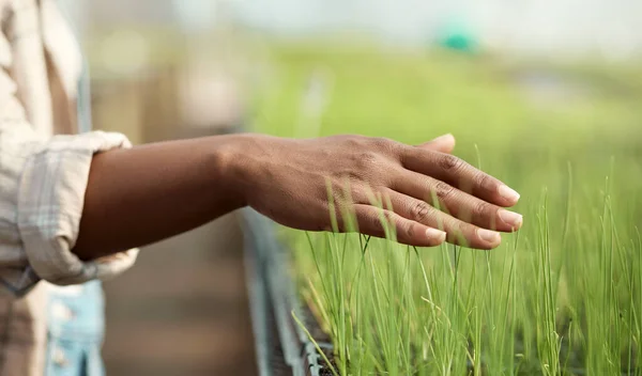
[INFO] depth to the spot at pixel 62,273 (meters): 1.019
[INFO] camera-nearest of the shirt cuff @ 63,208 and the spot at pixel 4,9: shirt cuff @ 63,208
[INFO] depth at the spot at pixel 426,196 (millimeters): 970
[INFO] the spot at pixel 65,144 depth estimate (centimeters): 101.5
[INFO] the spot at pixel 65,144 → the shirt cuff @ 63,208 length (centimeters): 5.4
